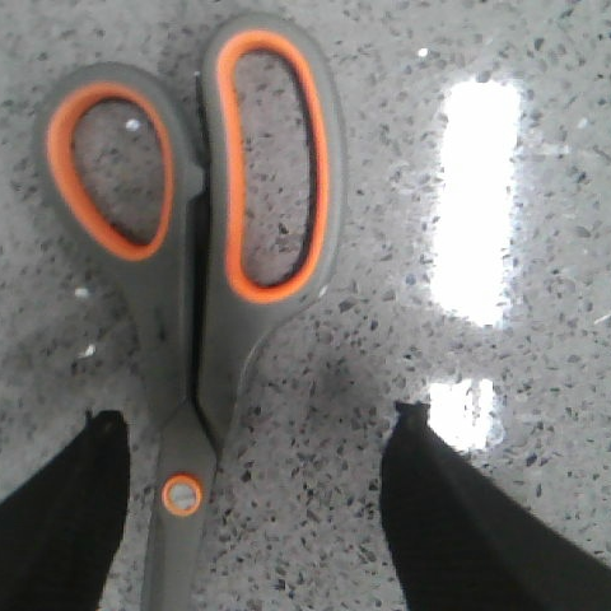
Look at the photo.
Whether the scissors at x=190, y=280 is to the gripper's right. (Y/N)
N
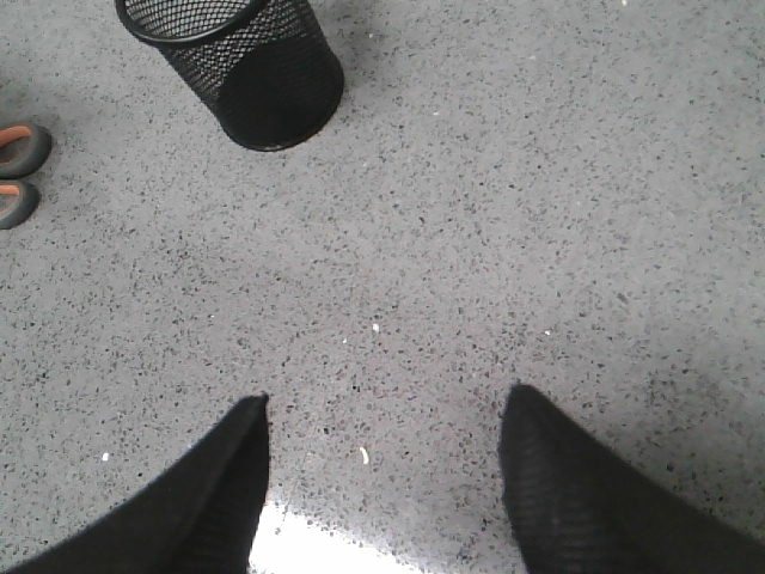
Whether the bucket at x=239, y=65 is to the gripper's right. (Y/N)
N
